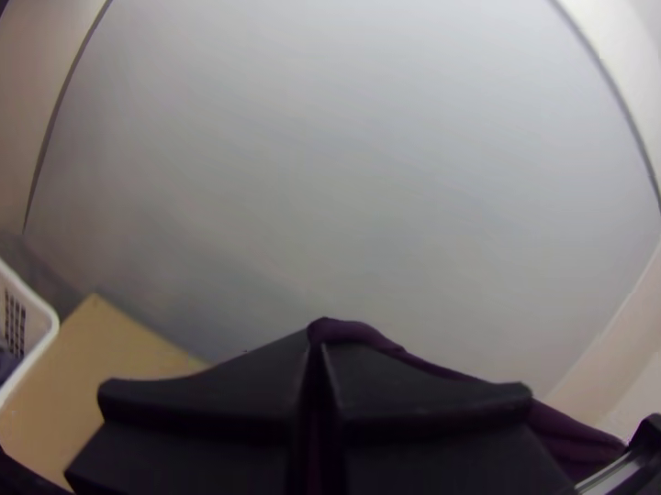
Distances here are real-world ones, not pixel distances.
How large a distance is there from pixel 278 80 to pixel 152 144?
0.313 metres

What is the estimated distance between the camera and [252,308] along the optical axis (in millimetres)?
740

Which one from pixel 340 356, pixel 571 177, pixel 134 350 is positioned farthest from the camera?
pixel 571 177

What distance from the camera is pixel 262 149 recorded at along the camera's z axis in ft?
2.031

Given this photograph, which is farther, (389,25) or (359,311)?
(359,311)

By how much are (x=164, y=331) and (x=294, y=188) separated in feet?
1.734

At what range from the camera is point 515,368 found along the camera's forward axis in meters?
0.839

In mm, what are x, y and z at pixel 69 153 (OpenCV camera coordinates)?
(-676, -253, 590)

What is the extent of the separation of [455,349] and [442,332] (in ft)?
0.271

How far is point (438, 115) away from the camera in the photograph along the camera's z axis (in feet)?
1.945

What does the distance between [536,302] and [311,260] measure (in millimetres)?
646

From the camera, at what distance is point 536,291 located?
74.6 cm

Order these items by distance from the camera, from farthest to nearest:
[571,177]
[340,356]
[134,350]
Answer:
[571,177]
[134,350]
[340,356]

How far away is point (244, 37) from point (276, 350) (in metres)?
0.668

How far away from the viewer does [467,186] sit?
2.106ft

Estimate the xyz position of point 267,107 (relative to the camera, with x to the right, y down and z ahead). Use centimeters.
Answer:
(-12.4, -28.5, 58.9)

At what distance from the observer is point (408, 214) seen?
66.6cm

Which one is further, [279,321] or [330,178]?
[279,321]

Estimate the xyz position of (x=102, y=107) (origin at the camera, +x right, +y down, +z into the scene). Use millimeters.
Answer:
(-542, -343, 561)

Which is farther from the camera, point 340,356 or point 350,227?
point 350,227

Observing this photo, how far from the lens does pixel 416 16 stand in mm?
518

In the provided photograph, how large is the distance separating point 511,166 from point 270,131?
0.539 m

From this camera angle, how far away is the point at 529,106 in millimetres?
575
